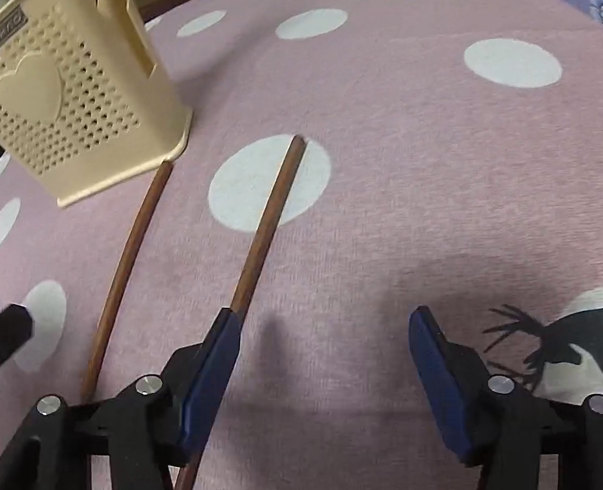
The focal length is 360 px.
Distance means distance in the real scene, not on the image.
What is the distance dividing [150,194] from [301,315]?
0.131 meters

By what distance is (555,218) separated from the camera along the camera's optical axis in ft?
0.431

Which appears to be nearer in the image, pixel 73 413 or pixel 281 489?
pixel 73 413

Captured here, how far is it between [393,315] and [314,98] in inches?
6.11

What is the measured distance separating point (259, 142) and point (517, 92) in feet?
0.537

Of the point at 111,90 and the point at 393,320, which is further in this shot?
the point at 111,90

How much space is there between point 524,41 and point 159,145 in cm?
27.8

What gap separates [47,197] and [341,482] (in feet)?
1.071

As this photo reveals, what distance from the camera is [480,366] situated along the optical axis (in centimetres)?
8.2

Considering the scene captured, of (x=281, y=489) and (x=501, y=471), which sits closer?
(x=501, y=471)

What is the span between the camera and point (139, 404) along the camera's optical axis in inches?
2.83

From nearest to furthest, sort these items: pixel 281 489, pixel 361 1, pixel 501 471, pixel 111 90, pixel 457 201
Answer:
pixel 501 471, pixel 281 489, pixel 457 201, pixel 111 90, pixel 361 1

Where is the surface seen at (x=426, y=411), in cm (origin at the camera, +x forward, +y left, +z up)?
(11.2, -4.2, -5.9)

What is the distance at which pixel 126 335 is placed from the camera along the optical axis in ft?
0.545

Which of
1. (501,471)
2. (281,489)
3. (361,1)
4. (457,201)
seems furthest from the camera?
(361,1)

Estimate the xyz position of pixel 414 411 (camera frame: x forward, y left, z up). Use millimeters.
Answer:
(113, -39, -59)

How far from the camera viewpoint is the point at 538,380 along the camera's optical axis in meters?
0.102

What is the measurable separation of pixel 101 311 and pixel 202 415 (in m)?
0.135

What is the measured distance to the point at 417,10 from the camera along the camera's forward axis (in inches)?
10.39

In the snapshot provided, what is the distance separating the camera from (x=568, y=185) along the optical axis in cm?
13.7

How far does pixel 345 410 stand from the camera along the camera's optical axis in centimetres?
12.1

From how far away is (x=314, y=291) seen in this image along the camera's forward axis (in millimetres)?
151

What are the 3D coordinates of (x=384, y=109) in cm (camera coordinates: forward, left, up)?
(20.0, -4.8, 8.0)
